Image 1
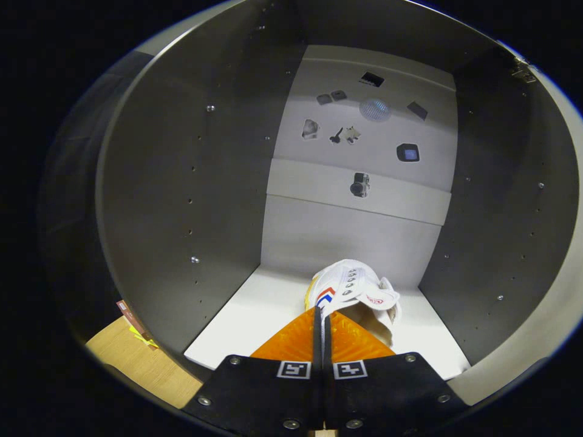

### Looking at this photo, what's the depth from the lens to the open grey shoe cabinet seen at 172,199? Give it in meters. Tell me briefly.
Depth: 0.150 m.

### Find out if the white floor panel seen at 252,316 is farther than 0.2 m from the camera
Yes

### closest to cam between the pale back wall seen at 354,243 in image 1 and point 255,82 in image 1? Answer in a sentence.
Point 255,82 in image 1 is the nearer one.

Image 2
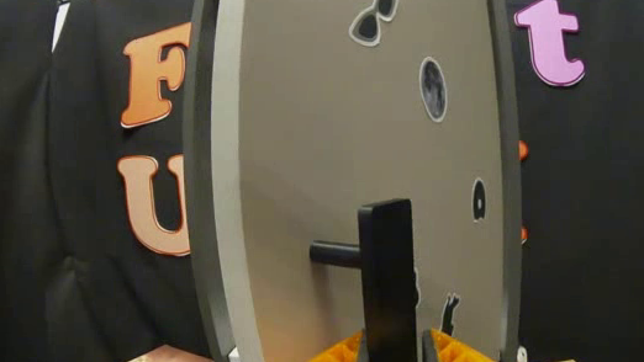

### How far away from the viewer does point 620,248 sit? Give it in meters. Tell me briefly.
Somewhere near 0.798 m.

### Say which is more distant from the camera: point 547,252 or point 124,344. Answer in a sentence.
It would be point 124,344.

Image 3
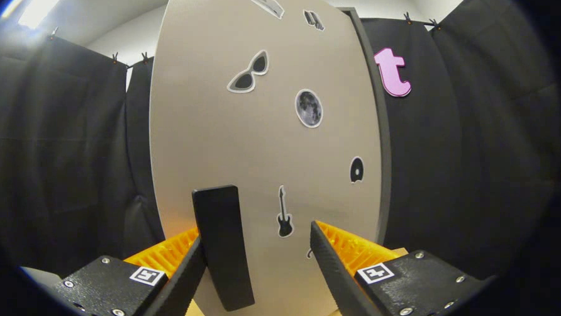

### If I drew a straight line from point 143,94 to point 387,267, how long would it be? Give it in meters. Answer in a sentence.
That's roughly 1.330 m.

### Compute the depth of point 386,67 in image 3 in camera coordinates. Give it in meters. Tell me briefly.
Close to 0.778 m.

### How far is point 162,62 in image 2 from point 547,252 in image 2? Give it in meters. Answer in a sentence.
The distance is about 1.159 m.

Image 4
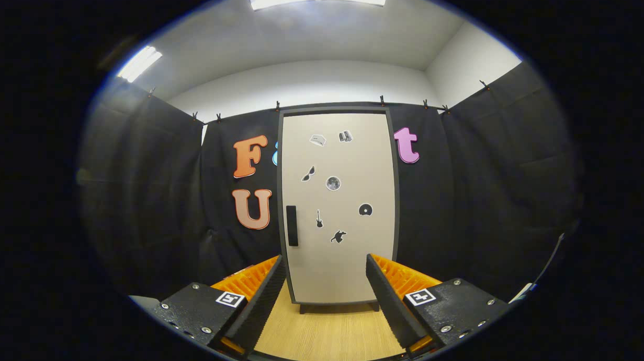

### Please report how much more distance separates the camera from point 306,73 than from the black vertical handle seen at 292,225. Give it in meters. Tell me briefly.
Around 0.912 m, I think.

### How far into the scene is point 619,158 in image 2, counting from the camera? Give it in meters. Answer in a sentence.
The camera is 0.799 m from point 619,158 in image 2.

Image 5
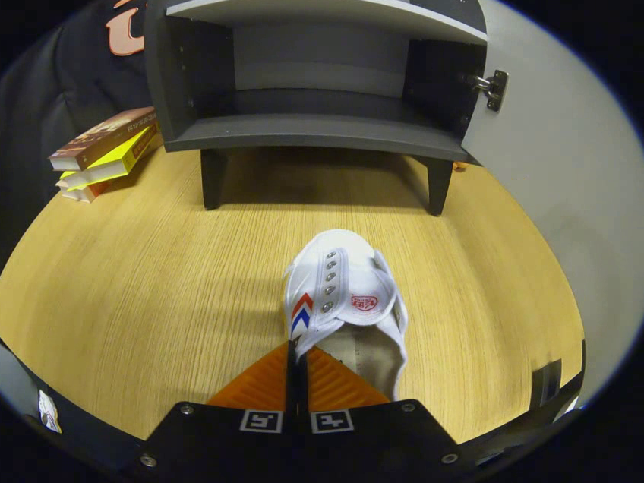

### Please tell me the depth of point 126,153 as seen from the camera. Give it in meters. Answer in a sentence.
I'd estimate 0.305 m.

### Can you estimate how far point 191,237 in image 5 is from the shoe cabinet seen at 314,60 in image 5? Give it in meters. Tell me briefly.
Close to 0.416 m.

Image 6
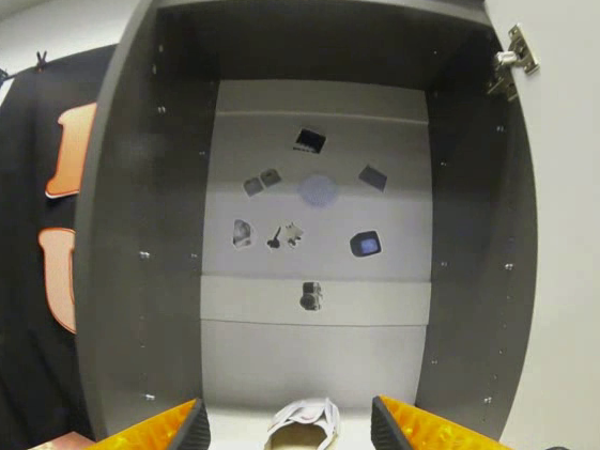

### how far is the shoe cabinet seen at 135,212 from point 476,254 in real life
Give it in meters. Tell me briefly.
Somewhere around 0.387 m.

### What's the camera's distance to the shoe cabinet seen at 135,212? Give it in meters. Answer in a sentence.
The camera is 0.324 m from the shoe cabinet seen at 135,212.

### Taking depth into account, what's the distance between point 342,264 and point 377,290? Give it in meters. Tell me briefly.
Looks like 0.070 m.

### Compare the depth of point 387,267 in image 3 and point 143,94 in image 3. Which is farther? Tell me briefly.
Probably point 143,94 in image 3.

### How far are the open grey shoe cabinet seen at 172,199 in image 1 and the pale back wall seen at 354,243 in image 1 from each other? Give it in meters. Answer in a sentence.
They're about 0.311 m apart.

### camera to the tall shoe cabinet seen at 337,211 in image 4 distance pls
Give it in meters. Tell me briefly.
Approximately 0.436 m.

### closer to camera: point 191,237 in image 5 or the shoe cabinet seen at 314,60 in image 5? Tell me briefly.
Going with point 191,237 in image 5.

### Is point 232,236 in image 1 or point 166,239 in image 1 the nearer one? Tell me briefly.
point 166,239 in image 1

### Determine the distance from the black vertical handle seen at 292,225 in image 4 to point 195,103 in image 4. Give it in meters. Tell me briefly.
Around 2.029 m.

